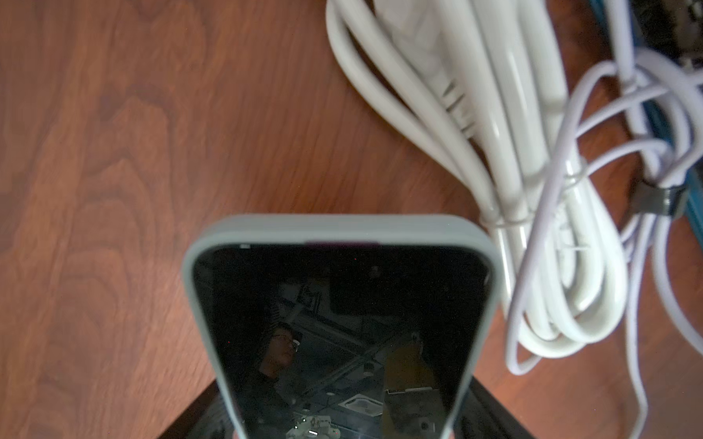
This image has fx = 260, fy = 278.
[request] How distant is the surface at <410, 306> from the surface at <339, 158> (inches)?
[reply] about 2.5 inches
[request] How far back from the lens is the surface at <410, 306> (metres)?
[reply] about 0.068 metres
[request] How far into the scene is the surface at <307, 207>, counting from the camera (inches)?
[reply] about 4.4 inches
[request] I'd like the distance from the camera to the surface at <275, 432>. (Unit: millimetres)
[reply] about 90 millimetres
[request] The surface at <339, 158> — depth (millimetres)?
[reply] about 108 millimetres
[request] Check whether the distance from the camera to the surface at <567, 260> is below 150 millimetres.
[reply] yes
